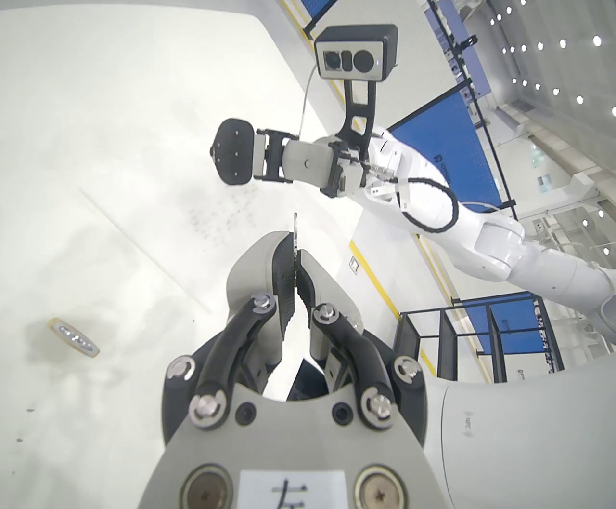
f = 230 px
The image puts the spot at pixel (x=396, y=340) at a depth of 2268 mm.
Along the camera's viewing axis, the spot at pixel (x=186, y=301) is 280 mm out.
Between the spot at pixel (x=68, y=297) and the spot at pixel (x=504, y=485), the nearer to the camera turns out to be the spot at pixel (x=68, y=297).
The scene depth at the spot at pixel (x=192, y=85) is 355 mm.
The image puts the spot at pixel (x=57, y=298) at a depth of 194 mm.
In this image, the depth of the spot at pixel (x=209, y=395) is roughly 58 mm.
